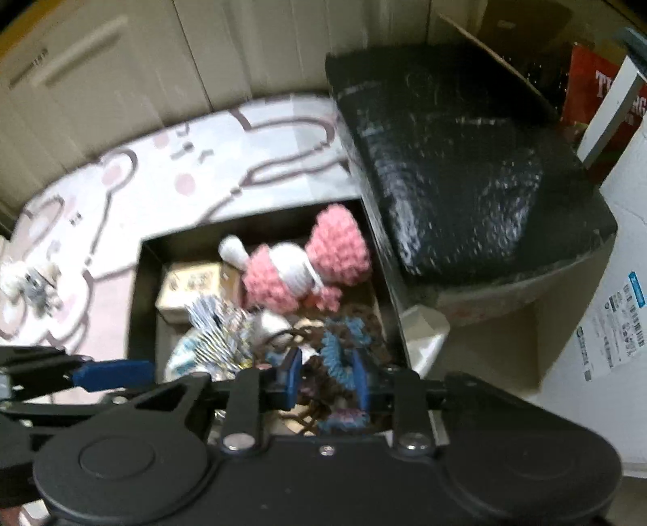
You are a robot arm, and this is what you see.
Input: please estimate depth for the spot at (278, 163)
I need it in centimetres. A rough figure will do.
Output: The camera is 35 centimetres from the spot at (278, 163).
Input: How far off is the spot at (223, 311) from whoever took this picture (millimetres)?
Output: That's 210 millimetres.
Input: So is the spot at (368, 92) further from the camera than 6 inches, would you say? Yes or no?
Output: yes
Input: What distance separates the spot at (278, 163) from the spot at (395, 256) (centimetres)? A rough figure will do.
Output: roughly 21 centimetres
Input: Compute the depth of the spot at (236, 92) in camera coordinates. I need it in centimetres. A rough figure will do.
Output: That's 39 centimetres.
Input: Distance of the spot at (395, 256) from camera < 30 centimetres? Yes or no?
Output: yes
